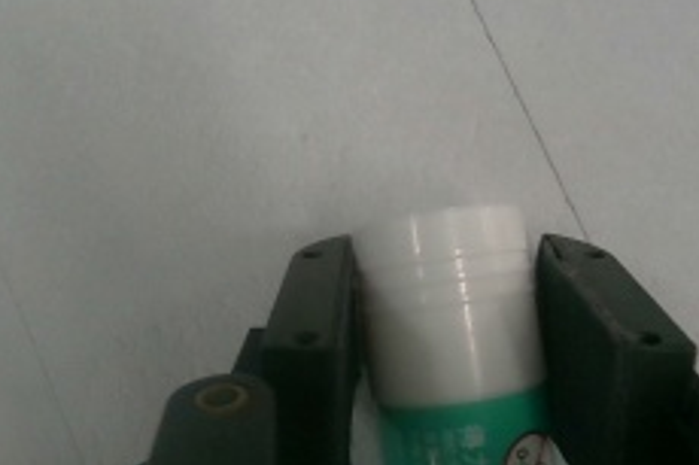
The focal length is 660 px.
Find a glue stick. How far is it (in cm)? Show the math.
Location: (445, 262)
Edges: (381, 431), (546, 408)
Size in the image = √((546 − 381)² + (431 − 408)²) = 167 px
Actual size ≈ 2.1 cm
Distance = focal length × actual size / size in the image = 660 × 2.1 / 167 = 8.3 cm
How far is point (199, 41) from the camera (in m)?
0.113
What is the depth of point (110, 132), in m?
0.112
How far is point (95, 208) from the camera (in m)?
0.111
